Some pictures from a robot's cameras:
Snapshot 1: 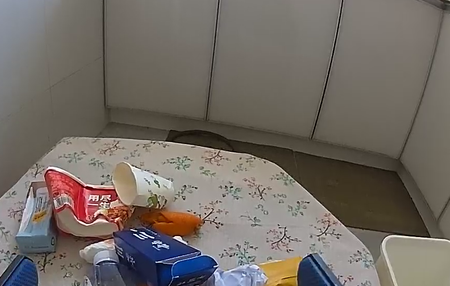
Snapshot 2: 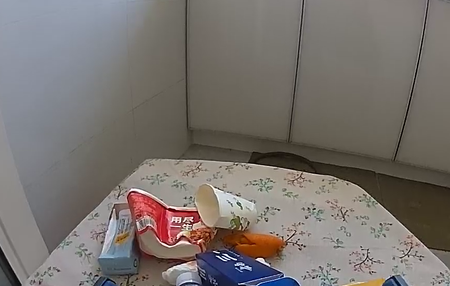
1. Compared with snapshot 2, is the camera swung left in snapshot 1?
no
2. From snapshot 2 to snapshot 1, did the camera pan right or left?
right
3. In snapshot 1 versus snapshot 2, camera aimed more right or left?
right
